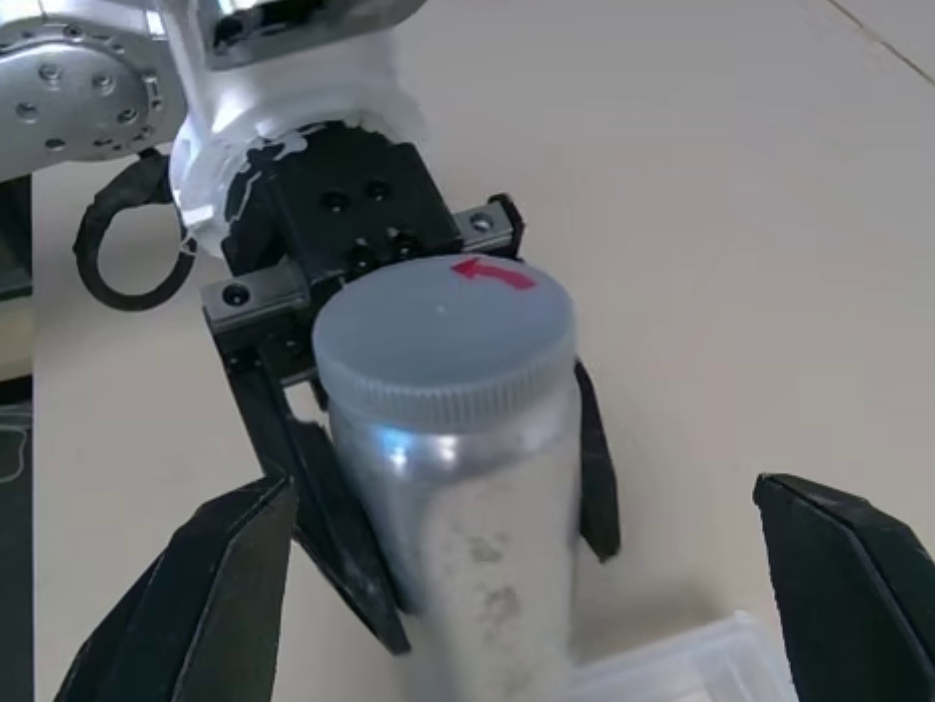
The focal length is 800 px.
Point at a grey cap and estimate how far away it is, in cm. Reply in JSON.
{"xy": [448, 343], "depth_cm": 14.6}
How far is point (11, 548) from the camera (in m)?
1.033
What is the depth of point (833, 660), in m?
0.096
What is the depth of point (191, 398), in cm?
38.9
